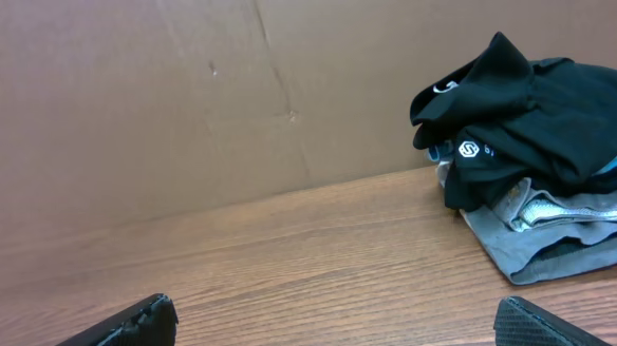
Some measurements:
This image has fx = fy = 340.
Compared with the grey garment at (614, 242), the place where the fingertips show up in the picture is lower.
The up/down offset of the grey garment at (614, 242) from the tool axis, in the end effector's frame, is 0.103 m down.
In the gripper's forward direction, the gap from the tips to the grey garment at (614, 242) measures 0.193 m.
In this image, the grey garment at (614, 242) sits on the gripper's right.
